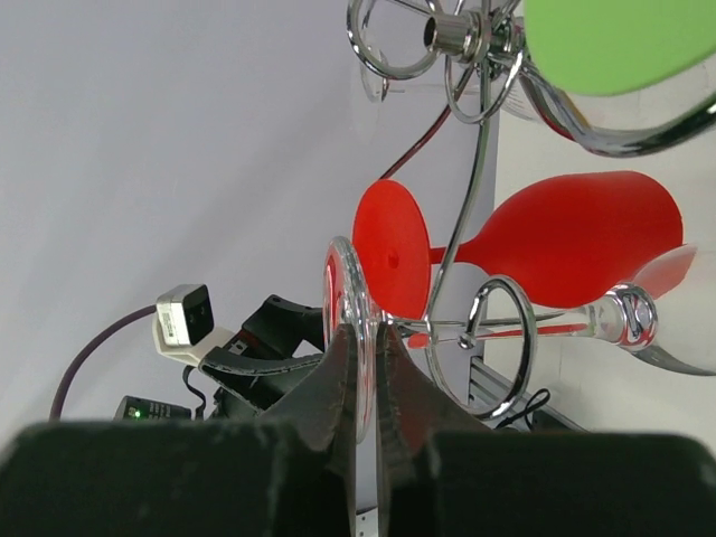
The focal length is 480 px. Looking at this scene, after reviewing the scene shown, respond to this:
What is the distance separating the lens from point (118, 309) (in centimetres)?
73.1

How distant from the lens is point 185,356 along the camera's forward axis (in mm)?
374

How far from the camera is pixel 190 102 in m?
0.718

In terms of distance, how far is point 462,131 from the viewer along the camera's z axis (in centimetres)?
81.4

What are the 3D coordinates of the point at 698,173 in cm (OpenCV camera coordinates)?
(31.6, -8.8, 43.3)

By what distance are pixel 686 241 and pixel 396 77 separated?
1.350 ft

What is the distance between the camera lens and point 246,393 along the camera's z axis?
1.094ft

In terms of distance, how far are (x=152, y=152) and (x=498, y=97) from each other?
0.662 metres

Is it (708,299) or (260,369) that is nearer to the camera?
(708,299)

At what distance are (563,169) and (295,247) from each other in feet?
1.349

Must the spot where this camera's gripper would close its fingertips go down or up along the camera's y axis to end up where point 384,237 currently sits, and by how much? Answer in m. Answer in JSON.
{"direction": "up", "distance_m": 0.034}

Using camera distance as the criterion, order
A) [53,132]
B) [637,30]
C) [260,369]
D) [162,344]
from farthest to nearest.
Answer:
[53,132], [162,344], [260,369], [637,30]

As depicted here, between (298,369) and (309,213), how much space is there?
18.49 inches

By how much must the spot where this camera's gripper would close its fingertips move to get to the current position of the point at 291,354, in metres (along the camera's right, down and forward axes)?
(-0.062, 0.055, 0.273)

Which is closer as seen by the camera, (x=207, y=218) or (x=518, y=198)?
(x=518, y=198)

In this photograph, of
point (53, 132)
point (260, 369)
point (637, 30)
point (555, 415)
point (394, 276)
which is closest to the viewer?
point (637, 30)

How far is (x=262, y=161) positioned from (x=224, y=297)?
0.218m

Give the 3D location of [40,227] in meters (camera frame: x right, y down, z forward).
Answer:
(-0.449, -0.058, 0.696)

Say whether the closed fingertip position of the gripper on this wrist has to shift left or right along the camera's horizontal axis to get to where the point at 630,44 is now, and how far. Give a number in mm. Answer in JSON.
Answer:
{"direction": "right", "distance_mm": 37}

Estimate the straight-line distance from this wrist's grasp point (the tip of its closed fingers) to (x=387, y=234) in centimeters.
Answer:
8.9

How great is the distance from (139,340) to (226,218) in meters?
0.228

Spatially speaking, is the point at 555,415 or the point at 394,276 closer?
the point at 394,276

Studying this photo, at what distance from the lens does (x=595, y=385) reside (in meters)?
0.562

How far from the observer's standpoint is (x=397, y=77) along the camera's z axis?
163 mm

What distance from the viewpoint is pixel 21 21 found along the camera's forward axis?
2.175 ft

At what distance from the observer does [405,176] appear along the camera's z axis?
803mm

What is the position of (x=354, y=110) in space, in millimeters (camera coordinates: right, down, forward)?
(-6, -252, 771)
